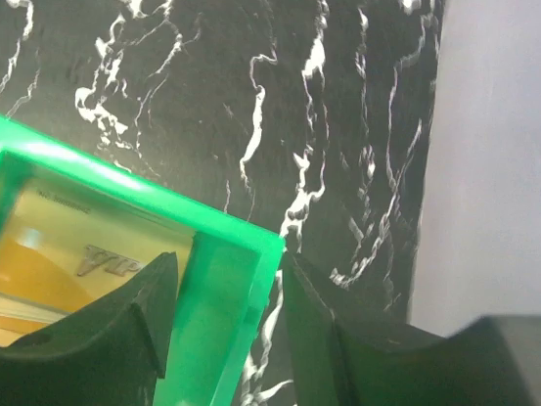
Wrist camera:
depth of the spot at (214, 146) (inches): 9.8
the spot at (167, 265) depth value (inches): 5.0
the spot at (146, 125) → the spot at (167, 265) length (inches): 4.9
the spot at (123, 85) distance to camera (inches): 8.8
